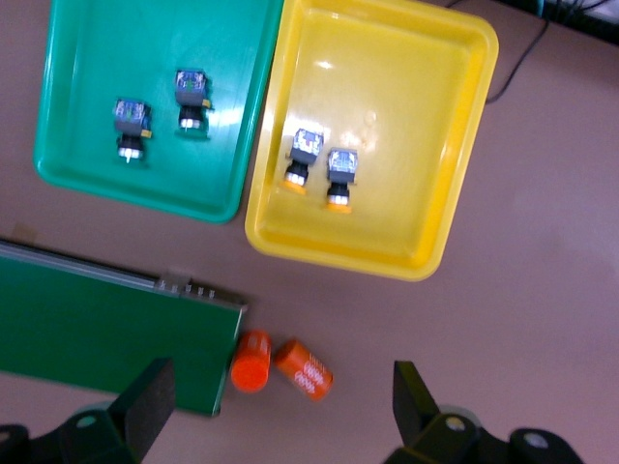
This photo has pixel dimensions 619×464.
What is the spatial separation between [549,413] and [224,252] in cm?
56.7

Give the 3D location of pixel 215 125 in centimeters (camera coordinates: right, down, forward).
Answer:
(-12.4, -13.9, 47.8)

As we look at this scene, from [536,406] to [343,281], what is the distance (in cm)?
37.7

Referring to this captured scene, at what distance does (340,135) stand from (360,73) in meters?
0.081

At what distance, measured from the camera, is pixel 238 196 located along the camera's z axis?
18.85 inches

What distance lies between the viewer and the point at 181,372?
18.42 inches

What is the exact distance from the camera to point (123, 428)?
112 millimetres

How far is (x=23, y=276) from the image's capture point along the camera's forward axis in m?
0.430

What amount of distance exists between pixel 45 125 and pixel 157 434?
0.454 m

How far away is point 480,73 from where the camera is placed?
46.1cm

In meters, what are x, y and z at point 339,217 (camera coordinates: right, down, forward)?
(0.038, -0.021, 0.511)

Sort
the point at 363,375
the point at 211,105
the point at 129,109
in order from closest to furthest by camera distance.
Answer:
1. the point at 129,109
2. the point at 211,105
3. the point at 363,375

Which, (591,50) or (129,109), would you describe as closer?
(129,109)

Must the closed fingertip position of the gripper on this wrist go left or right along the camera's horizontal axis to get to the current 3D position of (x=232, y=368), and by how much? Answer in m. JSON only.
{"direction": "left", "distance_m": 0.088}

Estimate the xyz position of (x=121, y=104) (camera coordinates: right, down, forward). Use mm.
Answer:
(-226, -153, 441)

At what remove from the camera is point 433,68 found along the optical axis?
1.569ft

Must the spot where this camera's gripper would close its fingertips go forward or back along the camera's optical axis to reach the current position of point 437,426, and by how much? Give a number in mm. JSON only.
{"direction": "back", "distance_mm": 60}

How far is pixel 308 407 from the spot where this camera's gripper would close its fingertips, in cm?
44.9

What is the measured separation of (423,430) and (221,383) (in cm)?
41.9

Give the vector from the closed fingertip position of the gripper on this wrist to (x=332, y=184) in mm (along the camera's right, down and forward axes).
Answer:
(37, -124, 320)

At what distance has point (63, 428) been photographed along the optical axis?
0.338 ft

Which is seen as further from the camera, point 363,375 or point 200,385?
point 363,375

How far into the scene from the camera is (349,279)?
0.528 metres

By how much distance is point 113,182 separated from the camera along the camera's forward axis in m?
0.479

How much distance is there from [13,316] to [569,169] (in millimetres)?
739

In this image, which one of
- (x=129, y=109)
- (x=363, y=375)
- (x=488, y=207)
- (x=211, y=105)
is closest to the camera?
(x=129, y=109)

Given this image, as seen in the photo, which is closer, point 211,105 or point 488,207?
point 211,105
